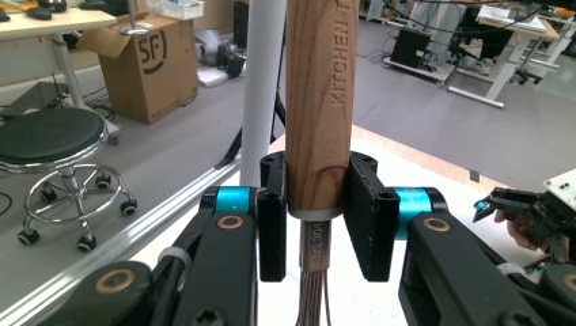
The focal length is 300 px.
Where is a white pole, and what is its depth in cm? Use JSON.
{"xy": [266, 14], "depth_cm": 14.6}
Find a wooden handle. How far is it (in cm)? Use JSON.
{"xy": [317, 112], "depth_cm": 7.9}
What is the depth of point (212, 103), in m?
2.077
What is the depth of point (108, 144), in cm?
158.4
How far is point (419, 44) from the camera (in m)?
2.879
